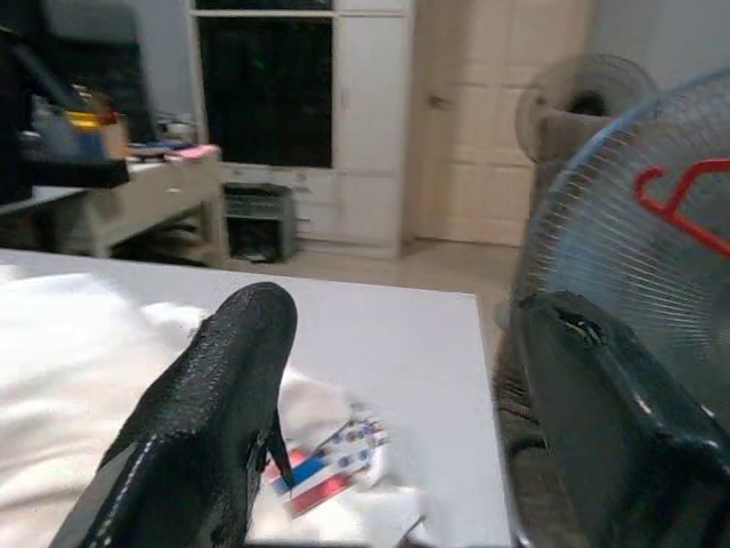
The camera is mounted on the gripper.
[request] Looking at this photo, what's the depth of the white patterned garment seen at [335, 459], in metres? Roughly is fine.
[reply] approx. 0.22 metres
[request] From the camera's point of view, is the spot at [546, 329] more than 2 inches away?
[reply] yes
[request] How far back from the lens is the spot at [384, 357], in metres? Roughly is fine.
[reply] approx. 0.39 metres
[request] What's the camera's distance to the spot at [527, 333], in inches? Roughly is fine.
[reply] approx. 4 inches
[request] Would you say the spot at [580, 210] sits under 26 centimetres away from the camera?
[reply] no
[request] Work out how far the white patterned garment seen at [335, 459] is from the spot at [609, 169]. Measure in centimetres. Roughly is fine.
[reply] approx. 34 centimetres
